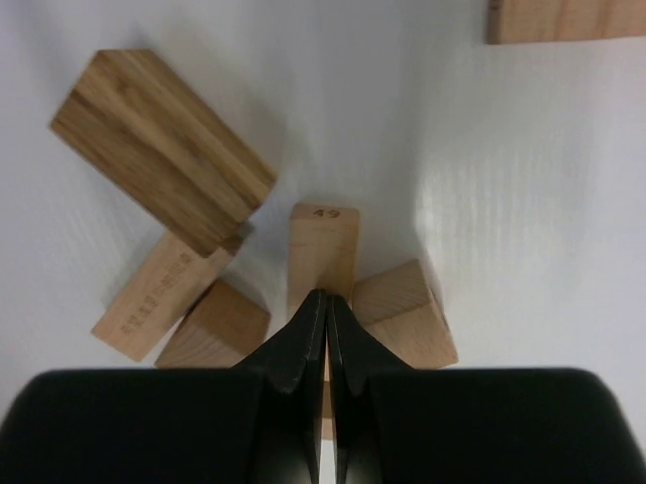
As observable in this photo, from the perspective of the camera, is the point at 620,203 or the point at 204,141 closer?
the point at 204,141

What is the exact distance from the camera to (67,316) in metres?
0.180

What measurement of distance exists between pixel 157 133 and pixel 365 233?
79 mm

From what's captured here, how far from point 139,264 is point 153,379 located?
14.6 cm

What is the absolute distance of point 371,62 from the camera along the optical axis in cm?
12.4

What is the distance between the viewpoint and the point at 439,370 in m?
0.035

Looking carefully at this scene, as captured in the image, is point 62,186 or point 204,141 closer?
point 204,141

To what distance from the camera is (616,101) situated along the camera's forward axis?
0.410 feet

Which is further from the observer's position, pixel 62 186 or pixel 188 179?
pixel 62 186

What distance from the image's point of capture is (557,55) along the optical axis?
0.120 metres

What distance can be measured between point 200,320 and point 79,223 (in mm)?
65

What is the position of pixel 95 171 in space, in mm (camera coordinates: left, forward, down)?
(88, 147, -28)

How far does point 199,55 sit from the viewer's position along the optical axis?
0.127 meters

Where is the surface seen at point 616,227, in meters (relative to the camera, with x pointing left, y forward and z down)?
(-0.105, 0.144, -0.007)

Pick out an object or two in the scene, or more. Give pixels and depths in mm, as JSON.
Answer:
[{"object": "printed bar", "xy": [151, 297], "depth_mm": 156}, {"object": "narrow block", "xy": [323, 242], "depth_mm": 139}, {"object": "chunky block", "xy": [162, 151], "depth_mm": 114}]

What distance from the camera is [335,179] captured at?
0.469ft

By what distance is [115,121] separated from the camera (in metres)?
0.111

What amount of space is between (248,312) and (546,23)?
0.140 metres
